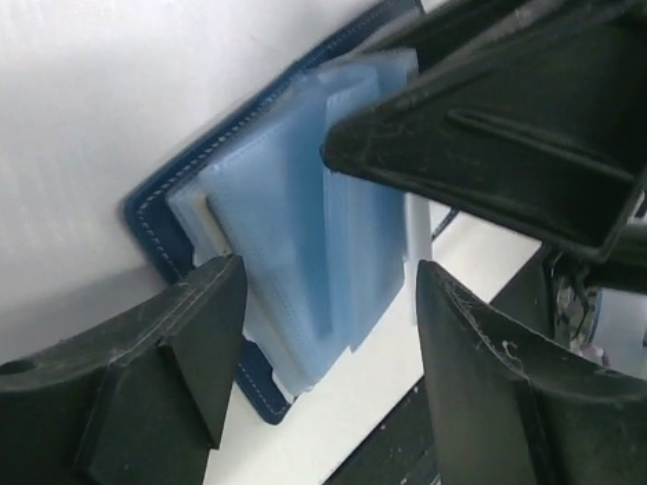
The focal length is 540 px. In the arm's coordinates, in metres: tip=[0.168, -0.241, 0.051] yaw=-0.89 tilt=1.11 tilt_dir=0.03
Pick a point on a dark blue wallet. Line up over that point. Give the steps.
Dark blue wallet: pixel (156, 230)
Spot straight below the gripper: (265, 254)
Error right in the image ≈ -0.027 m
Error up in the image ≈ 0.009 m
Image right, in the arm's axes = (cos(yaw), sin(yaw)) = (cos(-0.89), sin(-0.89)) = (0.629, -0.777)
Image up, in the arm's axes = (-sin(yaw), cos(yaw)) = (0.777, 0.629)
Move = error right × image right + error up × image up = -0.027 × (0.629, -0.777) + 0.009 × (0.777, 0.629) = (-0.010, 0.027) m
Goal = tip + move = (0.168, -0.241) + (-0.010, 0.027) = (0.158, -0.214) m
Length of the move = √((-0.010)² + 0.027²) = 0.029 m
Lined up before moving (within 0.02 m)? 0.029 ≥ 0.02, so no
